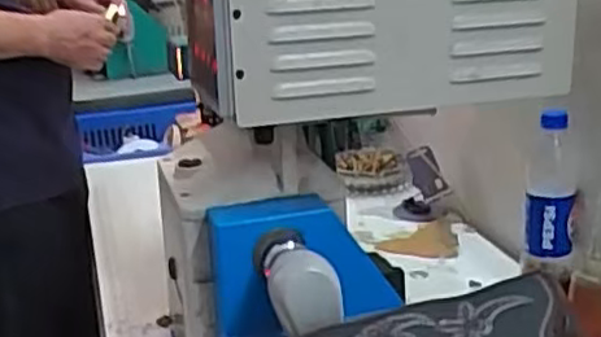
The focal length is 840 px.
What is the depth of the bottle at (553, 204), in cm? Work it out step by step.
Endpoints: (558, 108), (545, 270)
True span ≈ 18.7 cm
Span in pixels = √((558 − 545)² + (270 − 108)²) = 163 px
Depth = focal length × true span ÷ span in pixels = 840 × 18.7 ÷ 163 = 96.4 cm
